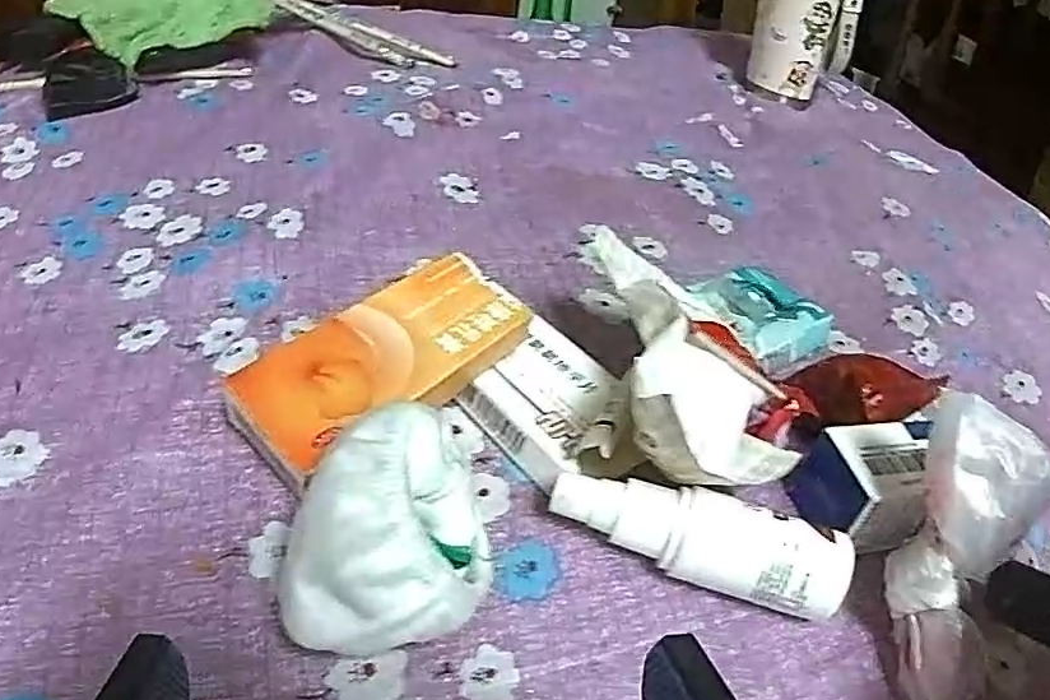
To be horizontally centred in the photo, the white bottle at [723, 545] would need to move left.
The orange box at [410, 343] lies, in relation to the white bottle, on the left side of it in the image.
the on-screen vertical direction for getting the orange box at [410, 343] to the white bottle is down
